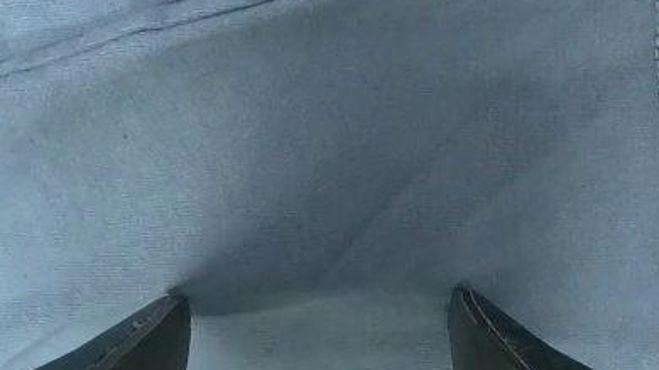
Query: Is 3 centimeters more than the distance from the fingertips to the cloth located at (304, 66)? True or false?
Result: false
